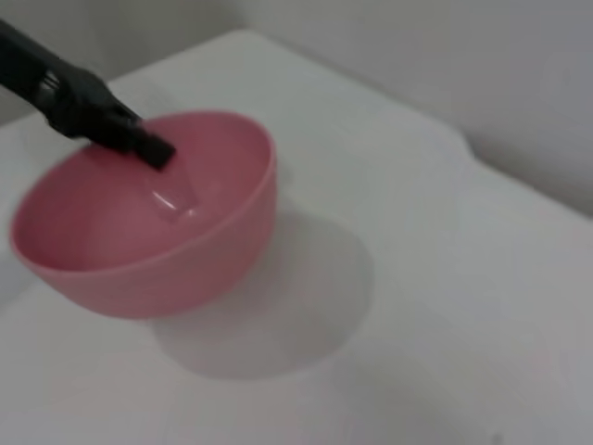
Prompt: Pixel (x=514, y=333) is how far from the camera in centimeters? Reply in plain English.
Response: 32 cm.

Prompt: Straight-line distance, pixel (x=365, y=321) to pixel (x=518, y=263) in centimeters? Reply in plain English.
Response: Around 10 cm.

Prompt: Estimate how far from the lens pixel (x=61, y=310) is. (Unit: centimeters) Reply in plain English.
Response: Maybe 38 cm.

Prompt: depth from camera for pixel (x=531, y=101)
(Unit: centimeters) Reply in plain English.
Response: Maybe 40 cm.

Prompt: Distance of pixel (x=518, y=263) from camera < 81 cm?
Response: yes

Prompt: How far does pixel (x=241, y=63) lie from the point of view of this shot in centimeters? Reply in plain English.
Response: I'd say 64 cm.

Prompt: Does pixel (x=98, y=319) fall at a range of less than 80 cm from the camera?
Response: yes

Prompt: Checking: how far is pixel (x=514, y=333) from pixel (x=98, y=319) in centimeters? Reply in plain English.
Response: The distance is about 26 cm.

